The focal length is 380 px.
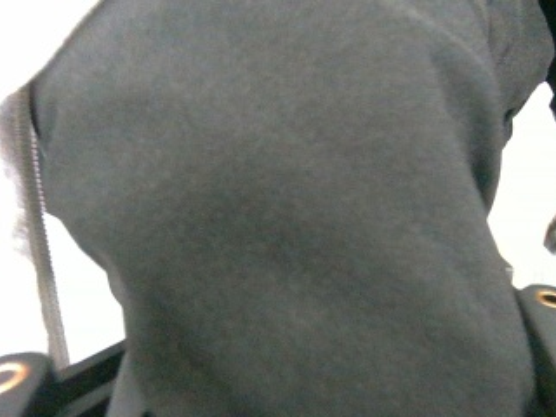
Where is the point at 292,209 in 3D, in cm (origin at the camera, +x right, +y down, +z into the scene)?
(0.2, 0.0, 5.8)

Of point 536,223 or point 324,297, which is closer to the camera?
point 324,297

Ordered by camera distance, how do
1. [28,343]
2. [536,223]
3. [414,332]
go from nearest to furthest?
[414,332], [28,343], [536,223]

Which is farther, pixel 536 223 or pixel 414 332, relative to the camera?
pixel 536 223

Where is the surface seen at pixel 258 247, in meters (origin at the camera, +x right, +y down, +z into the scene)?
(-0.003, 0.006, 0.060)

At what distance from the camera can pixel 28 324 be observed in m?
0.144

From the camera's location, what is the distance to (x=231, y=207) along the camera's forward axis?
59mm

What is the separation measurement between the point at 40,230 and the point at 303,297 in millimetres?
132

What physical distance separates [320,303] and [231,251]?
0.016m

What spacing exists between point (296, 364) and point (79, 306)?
0.121 meters

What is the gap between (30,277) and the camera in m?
0.150

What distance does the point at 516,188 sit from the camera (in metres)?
0.264

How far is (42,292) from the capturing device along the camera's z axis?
0.148 metres

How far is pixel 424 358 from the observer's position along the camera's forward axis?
55mm

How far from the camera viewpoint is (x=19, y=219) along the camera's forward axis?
0.505 feet

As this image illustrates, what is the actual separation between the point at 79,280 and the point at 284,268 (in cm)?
12.2

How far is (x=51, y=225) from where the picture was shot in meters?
0.153

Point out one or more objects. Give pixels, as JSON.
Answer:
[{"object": "dark cloth", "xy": [291, 174]}]
